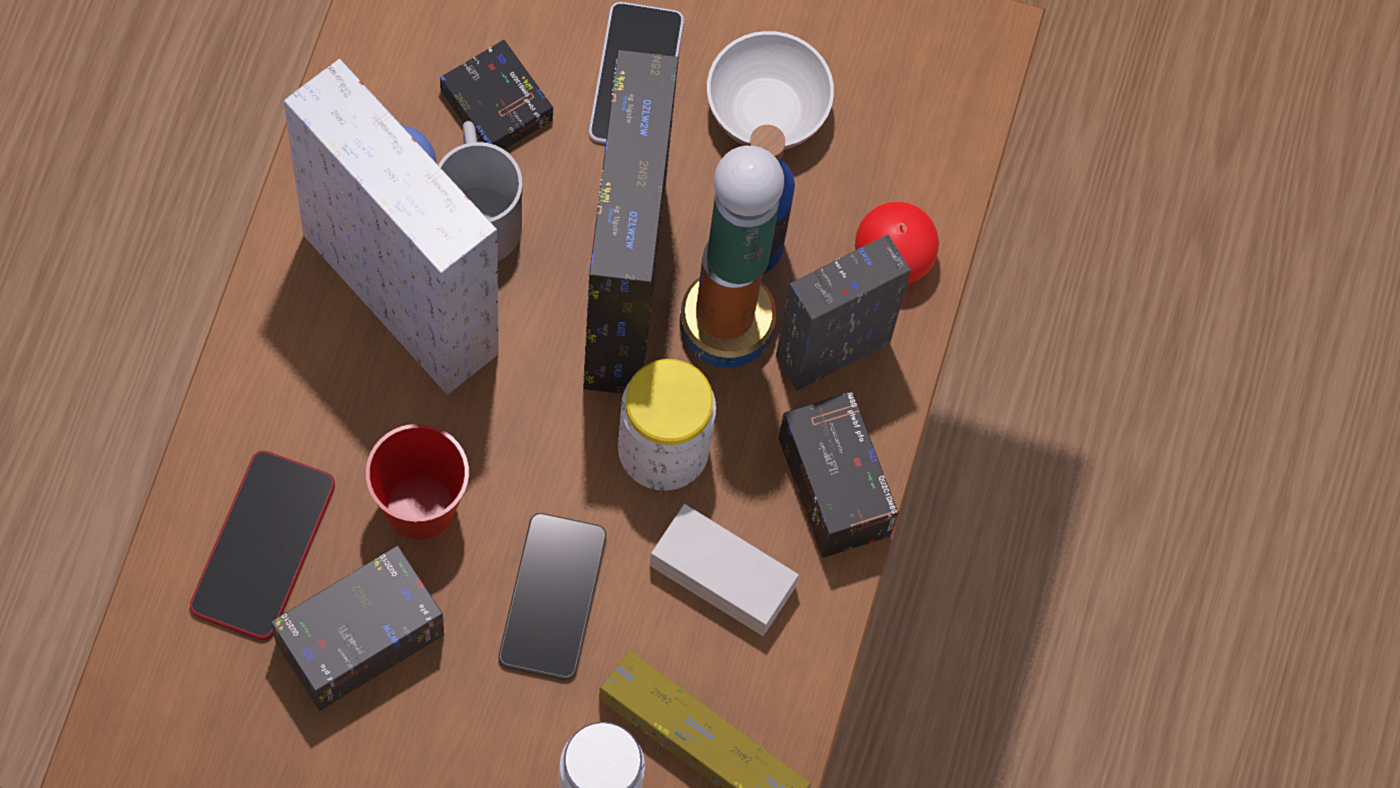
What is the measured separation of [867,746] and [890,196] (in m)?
0.903

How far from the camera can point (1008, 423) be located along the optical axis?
4.036 m

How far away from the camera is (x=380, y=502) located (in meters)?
2.977

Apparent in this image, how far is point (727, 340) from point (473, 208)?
1.110ft

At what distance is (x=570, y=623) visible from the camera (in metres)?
3.037

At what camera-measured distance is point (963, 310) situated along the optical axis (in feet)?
13.390

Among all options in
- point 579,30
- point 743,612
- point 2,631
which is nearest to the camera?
point 743,612

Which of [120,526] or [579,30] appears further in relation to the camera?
[120,526]

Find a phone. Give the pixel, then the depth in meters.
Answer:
(552,596), 3.045 meters

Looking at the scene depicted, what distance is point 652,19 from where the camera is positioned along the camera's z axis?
127.50 inches

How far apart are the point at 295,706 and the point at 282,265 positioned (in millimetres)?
408

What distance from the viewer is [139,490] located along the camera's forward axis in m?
3.957

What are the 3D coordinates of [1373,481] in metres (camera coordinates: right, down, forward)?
(0.774, 0.101, 4.034)

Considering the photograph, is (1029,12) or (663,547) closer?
(663,547)

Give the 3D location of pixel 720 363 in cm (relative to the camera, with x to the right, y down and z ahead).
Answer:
(1.8, -2.7, 312.0)

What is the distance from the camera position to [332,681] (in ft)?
9.682

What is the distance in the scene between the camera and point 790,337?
3059 millimetres

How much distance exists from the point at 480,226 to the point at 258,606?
0.416m
